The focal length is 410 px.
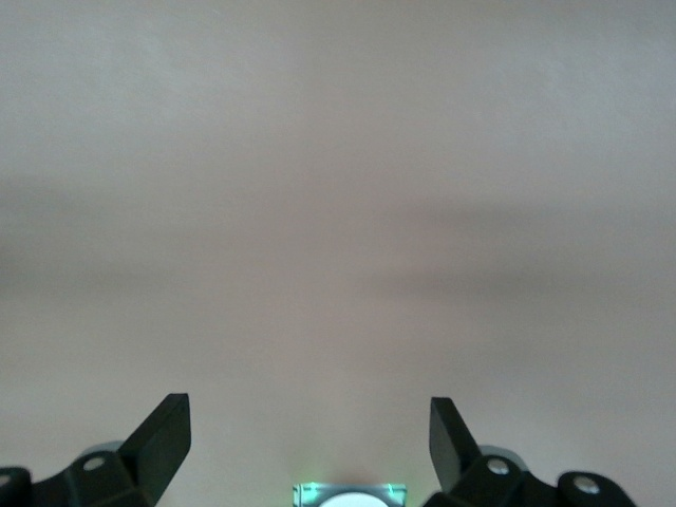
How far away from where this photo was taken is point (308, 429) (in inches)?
26.10

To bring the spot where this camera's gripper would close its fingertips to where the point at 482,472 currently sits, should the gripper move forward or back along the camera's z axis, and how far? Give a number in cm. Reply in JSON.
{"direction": "back", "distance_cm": 6.2}

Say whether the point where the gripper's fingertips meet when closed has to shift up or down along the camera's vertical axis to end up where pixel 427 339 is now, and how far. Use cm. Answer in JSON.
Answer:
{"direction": "down", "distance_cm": 6.7}

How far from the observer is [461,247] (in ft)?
1.869

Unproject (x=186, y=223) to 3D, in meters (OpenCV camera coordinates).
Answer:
(-0.207, -0.043, 0.548)

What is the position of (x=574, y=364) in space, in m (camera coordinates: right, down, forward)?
(0.367, 0.173, 0.638)

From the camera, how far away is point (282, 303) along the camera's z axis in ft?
1.934

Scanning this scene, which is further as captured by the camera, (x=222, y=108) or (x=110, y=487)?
(x=222, y=108)

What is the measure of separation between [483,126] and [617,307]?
13.73 inches

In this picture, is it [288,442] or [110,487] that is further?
[288,442]

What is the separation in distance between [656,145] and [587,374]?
35.3cm

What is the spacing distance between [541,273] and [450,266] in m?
0.134

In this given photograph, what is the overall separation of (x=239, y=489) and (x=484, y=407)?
439 millimetres

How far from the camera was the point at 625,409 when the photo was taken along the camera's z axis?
667 millimetres

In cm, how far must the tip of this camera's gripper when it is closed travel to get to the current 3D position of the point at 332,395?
50.5

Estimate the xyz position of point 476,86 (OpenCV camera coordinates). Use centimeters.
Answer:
(16.8, -20.9, 50.3)

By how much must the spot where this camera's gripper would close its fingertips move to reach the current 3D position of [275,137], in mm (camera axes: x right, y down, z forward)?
(-72, -208, 352)

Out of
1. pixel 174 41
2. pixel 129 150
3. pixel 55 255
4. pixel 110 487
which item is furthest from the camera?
pixel 55 255

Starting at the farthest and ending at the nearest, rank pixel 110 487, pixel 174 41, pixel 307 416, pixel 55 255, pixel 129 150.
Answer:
pixel 307 416 → pixel 55 255 → pixel 129 150 → pixel 174 41 → pixel 110 487

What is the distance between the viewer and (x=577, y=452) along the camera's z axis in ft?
2.274

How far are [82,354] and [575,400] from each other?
775mm

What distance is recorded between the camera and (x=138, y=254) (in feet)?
1.838

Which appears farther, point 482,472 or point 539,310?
point 539,310

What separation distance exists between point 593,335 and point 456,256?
0.850 feet

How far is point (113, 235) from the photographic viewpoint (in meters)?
0.550

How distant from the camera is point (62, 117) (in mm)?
501

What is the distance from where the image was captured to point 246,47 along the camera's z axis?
48.2 cm
